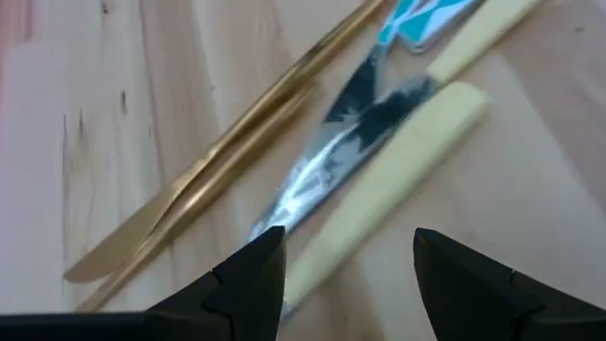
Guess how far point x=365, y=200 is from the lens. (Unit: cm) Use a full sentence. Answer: From where the picture was taken, point x=365, y=200 is about 12.7 cm away.
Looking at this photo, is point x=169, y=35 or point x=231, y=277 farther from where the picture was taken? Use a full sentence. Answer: In terms of distance to the camera, between point x=169, y=35 and point x=231, y=277 the larger belongs to point x=169, y=35.
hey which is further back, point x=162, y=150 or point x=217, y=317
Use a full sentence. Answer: Seen from the camera, of point x=162, y=150 and point x=217, y=317 the further one is point x=162, y=150.
